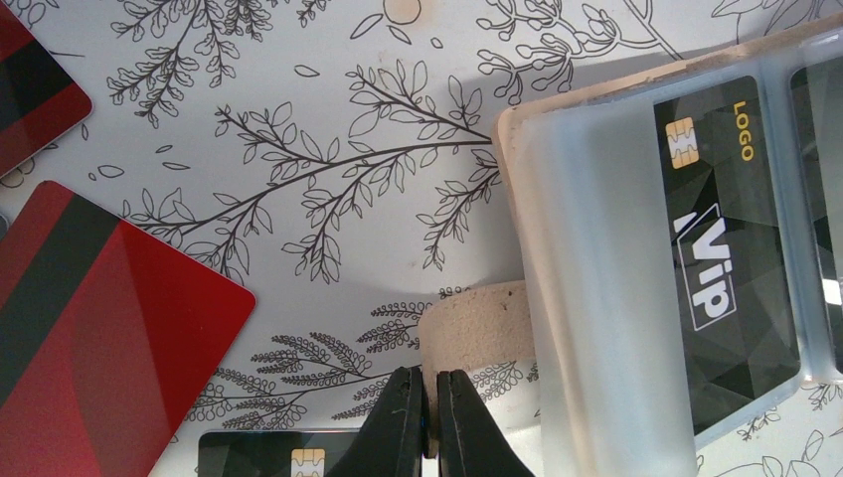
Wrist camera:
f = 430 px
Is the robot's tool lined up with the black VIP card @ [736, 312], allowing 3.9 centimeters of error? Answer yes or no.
No.

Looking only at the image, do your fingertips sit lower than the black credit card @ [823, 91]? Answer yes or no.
Yes.

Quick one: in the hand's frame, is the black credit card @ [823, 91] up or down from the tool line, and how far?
Up: 5.9 centimeters.

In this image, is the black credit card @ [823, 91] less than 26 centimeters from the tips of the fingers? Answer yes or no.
Yes.

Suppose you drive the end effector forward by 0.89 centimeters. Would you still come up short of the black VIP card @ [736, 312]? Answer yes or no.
Yes.

